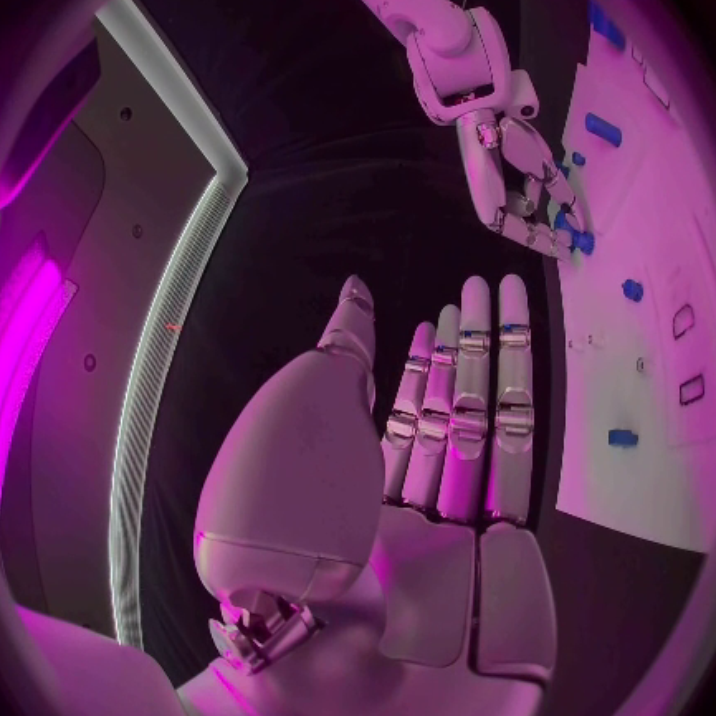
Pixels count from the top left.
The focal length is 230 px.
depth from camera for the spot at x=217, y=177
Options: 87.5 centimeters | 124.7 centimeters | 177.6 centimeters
124.7 centimeters
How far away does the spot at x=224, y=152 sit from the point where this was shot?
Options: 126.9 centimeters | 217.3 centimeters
126.9 centimeters
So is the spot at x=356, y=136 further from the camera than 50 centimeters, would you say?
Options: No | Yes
Yes
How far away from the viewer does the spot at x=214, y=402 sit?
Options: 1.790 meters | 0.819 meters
0.819 meters
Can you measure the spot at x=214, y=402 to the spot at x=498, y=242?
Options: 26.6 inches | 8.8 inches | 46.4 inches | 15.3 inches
46.4 inches
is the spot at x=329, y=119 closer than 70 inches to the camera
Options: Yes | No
Yes
